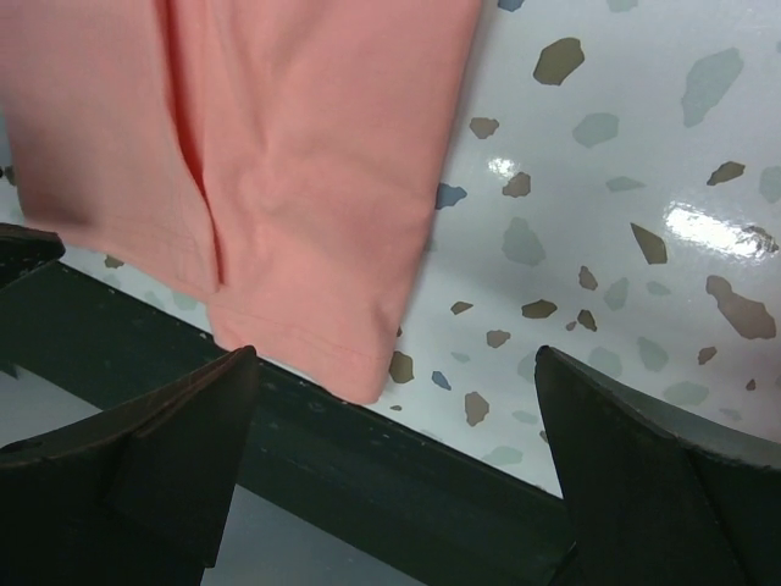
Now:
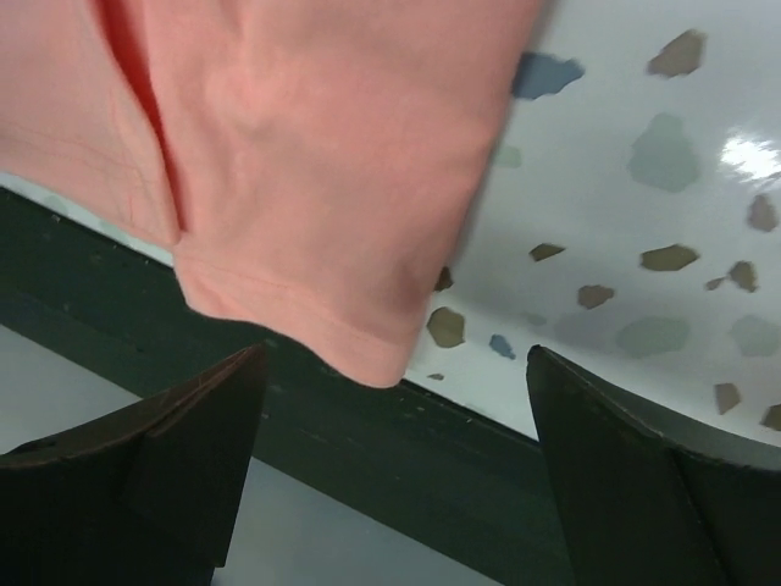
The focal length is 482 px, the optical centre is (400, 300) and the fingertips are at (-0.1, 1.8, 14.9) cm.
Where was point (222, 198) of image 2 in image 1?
[248, 260]
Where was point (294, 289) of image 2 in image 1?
[297, 327]
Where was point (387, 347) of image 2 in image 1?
[366, 368]
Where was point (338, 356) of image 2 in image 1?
[329, 378]
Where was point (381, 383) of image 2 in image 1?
[362, 401]
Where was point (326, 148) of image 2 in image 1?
[320, 222]
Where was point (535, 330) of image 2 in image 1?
[462, 366]
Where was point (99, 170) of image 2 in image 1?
[164, 242]
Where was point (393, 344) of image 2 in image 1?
[371, 366]
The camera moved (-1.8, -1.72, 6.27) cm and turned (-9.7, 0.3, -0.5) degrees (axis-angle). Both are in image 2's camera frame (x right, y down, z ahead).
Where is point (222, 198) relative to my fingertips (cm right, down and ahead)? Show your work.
Same point in image 1: (248, 260)
Lens distortion: too large to triangulate
Depth ~ 16.2 cm
Right of the camera = (x - centre x) * depth / focal length = (222 - 400) * 16.2 / 482 = -6.0 cm
Down from the camera = (y - centre y) * depth / focal length = (198 - 300) * 16.2 / 482 = -3.4 cm
Offset = (right, down, depth) - fingertips = (-6.0, -3.4, 16.2) - (-0.1, 1.8, 14.9) = (-5.9, -5.2, 1.3) cm
Between the fingers? no
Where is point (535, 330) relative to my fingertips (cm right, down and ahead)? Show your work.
Same point in image 1: (462, 366)
Lens distortion: small
Corrected for the turn = (462, 366) rotated by (9.7, -0.3, 0.5) degrees = (459, 284)
Disparity in x = 459 - 535 = -76 px
Pixels from centre = 459 - 400 = 59 px
Depth = (focal length * move right - pixels from centre * move ahead) / disparity = (482 * (-1.8) - 59 * 6.27) / (-76) = (-867.6 - 369.93) / (-76) = -1237.53 / (-76) = 16.3 cm
Right of the camera = (x - centre x) * depth / focal length = (535 - 400) * 16.3 / 482 = 4.6 cm
Down from the camera = (y - centre y) * depth / focal length = (330 - 300) * 16.3 / 482 = 1.0 cm
Offset = (right, down, depth) - fingertips = (4.6, 1.0, 16.3) - (-0.1, 1.8, 14.9) = (4.7, -0.8, 1.4) cm
Between the fingers? maybe
